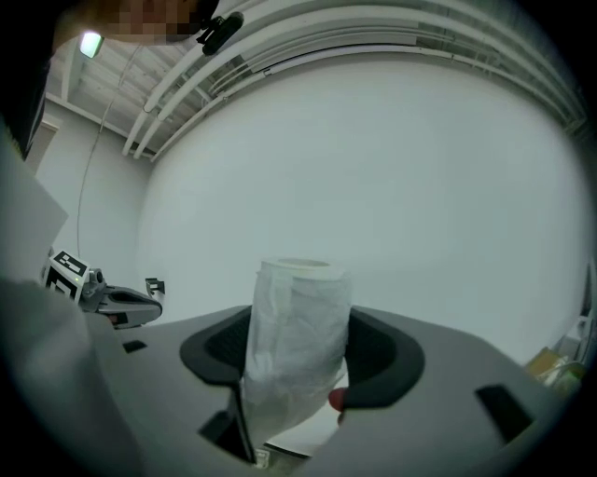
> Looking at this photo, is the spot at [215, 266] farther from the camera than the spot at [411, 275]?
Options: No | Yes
Yes
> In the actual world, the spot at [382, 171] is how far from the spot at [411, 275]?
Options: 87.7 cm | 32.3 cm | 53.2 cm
32.3 cm
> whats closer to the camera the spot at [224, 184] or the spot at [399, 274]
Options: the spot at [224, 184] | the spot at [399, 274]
the spot at [399, 274]
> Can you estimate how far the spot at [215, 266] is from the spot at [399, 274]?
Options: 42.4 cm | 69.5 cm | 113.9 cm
69.5 cm
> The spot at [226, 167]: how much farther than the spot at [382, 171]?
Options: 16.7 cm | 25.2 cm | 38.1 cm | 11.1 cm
25.2 cm
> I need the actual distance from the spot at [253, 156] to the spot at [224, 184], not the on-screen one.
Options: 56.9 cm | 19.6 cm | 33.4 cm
19.6 cm
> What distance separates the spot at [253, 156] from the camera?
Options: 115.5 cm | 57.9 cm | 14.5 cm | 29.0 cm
57.9 cm
